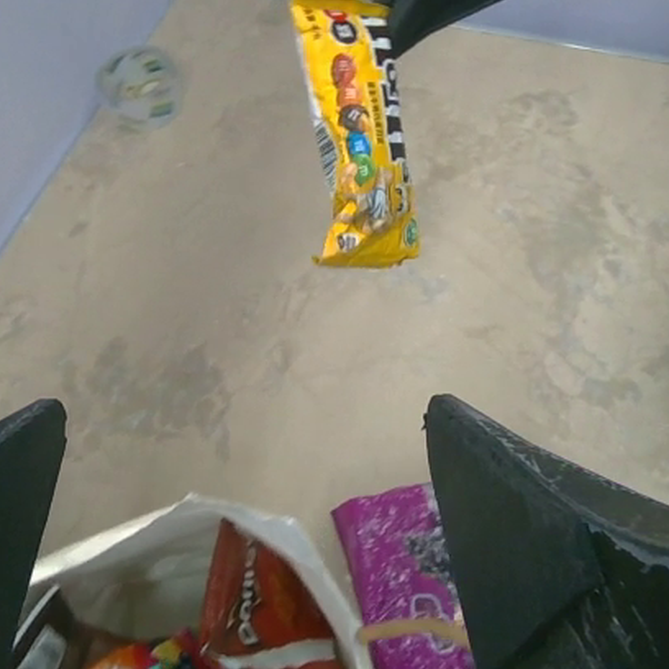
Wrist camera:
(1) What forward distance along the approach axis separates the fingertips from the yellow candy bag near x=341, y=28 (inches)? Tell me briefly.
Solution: Close to 7.1in.
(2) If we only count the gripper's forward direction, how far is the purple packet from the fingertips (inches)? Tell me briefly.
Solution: About 4.0in.
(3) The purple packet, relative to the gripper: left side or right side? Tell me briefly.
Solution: Right, I think.
